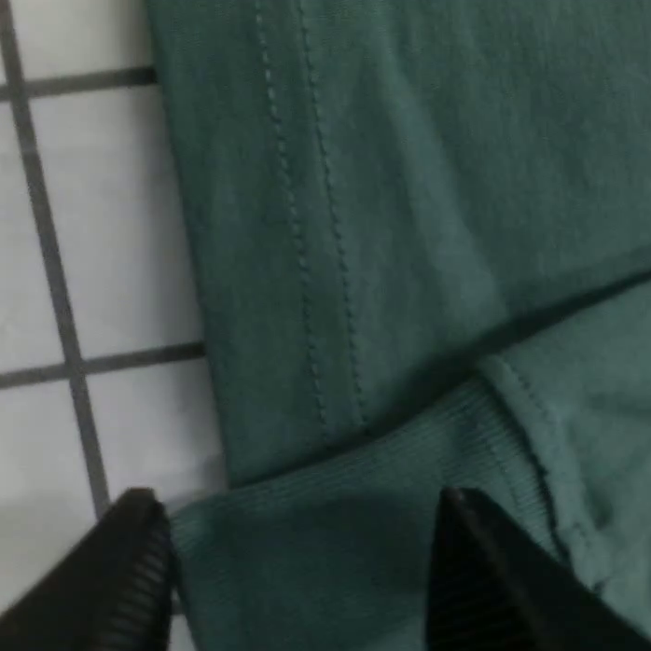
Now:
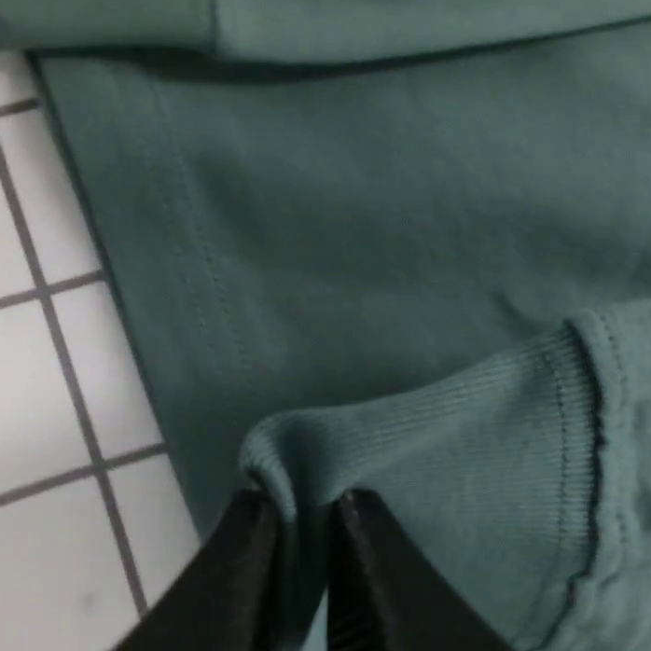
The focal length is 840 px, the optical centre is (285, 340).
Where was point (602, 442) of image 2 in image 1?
moved
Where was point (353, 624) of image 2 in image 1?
on the gripper
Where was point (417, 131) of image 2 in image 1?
out of view
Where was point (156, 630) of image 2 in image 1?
on the gripper
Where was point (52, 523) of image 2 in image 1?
out of view
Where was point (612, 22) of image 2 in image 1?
out of view
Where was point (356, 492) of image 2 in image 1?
on the gripper
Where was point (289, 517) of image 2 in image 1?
on the gripper
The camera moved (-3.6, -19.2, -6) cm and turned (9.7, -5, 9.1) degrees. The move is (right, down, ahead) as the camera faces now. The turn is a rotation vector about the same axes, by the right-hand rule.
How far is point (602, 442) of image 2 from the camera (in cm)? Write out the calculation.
In image 1: it moved, so can't triangulate
Depth ≈ 16.5 cm
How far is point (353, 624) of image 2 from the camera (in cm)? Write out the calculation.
In image 1: it moves with the camera, so can't triangulate
Depth ≈ 9.2 cm
